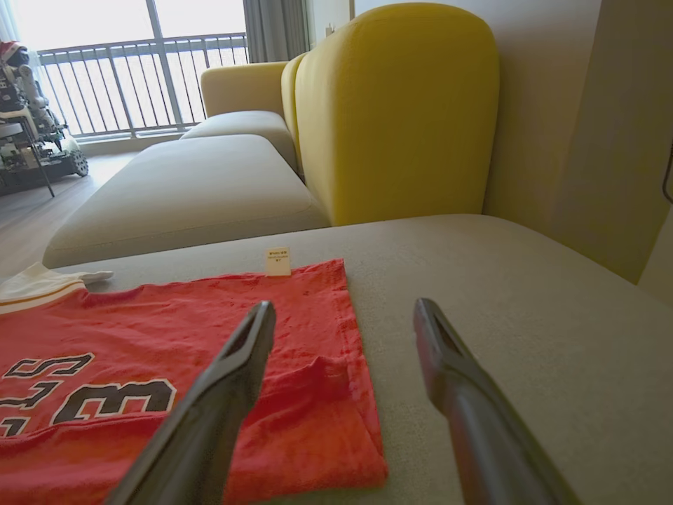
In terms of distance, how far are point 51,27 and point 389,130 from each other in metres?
4.262

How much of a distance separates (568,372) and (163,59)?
4.260 metres

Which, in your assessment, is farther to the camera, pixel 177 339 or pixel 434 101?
pixel 434 101

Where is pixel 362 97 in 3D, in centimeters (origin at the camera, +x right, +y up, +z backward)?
(4.6, 27.7, -64.3)

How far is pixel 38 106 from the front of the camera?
8.253ft

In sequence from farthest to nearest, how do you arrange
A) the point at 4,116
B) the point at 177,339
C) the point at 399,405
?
1. the point at 4,116
2. the point at 177,339
3. the point at 399,405

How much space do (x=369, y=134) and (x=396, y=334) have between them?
46.7 centimetres

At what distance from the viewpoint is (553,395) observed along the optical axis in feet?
0.780

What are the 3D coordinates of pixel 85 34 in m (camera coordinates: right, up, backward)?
(-2.386, 2.076, -3.355)

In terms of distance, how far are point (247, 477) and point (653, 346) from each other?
333 mm

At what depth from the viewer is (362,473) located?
19.0cm

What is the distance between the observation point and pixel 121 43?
3.421 m

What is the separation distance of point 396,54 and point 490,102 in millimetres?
194

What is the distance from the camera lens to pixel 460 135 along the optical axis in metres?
0.668

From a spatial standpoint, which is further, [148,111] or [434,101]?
[148,111]

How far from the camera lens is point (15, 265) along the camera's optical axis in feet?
4.539

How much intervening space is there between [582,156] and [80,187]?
9.544 feet

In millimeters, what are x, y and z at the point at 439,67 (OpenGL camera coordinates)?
(179, 319, -621)

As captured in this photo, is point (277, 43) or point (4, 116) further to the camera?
point (277, 43)

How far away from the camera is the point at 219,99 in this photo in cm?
277.1

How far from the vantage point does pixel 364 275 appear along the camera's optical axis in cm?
39.1

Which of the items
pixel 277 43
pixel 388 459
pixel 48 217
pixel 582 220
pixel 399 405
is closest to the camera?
pixel 388 459

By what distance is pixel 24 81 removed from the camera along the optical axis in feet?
7.964
